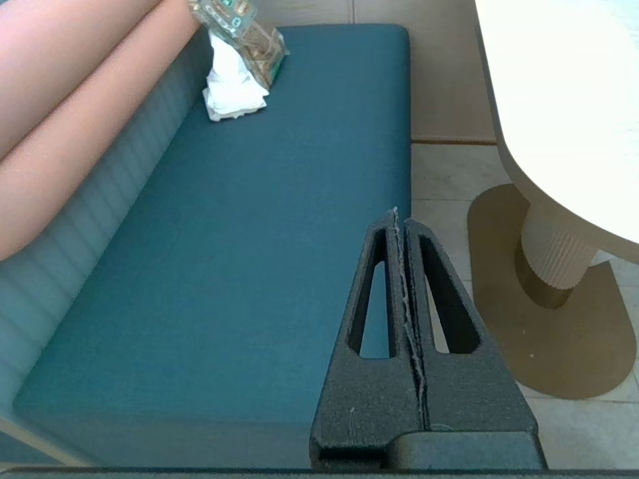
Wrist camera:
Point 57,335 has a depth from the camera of 0.700 m.
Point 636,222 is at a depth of 0.317 m.
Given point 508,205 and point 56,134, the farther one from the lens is point 508,205.
